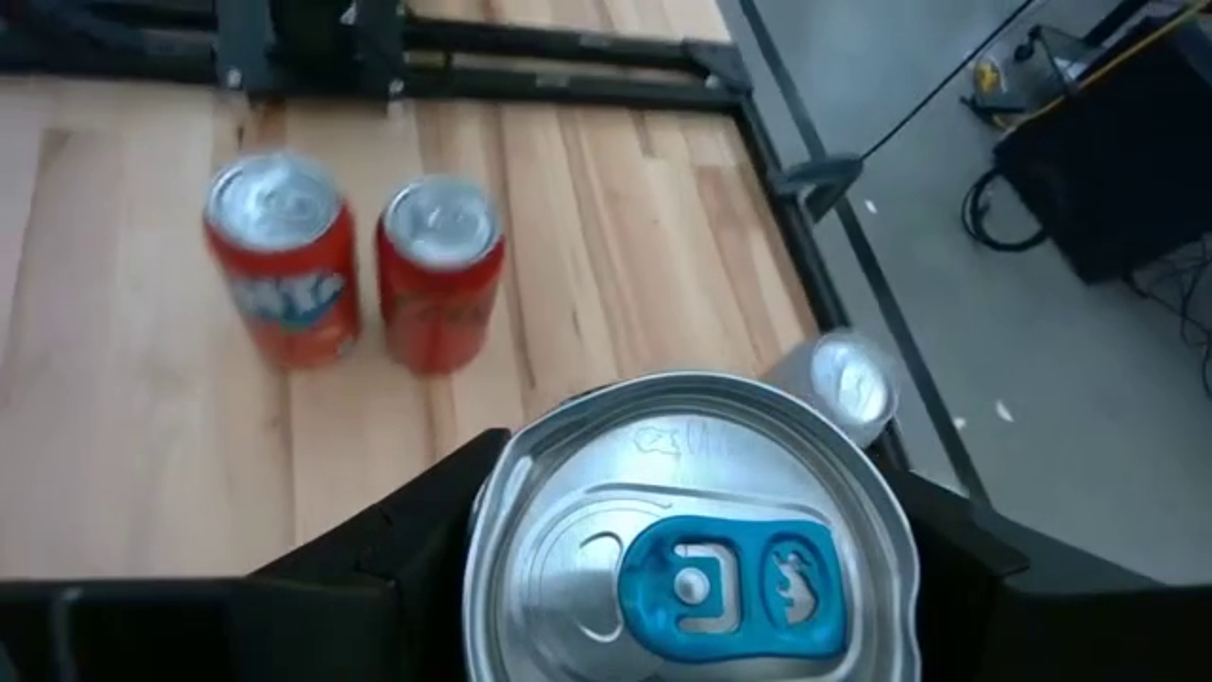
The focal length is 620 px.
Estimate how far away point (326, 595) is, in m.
0.047
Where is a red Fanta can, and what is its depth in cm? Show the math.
Pixel: (275, 218)
Edge pixels: (230, 285), (354, 228)
Size in pixels = sqrt((354 - 230)^2 + (285 - 228)^2) = 136 px
Physical size ≈ 6.2 cm
Distance = focal length * physical size / size in pixels = 620 * 6.2 / 136 = 28.3 cm
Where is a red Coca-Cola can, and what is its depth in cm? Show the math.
Pixel: (440, 239)
Edge pixels: (379, 274), (499, 274)
Size in pixels = 499 - 379 = 120 px
Physical size ≈ 5.9 cm
Distance = focal length * physical size / size in pixels = 620 * 5.9 / 120 = 30.5 cm
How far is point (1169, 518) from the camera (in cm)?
165.2
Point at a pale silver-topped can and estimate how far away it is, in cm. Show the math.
Pixel: (692, 552)
Edge pixels: (474, 526), (908, 526)
Size in pixels = 908 - 474 = 434 px
Physical size ≈ 5.1 cm
Distance = focal length * physical size / size in pixels = 620 * 5.1 / 434 = 7.3 cm
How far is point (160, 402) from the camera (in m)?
0.337
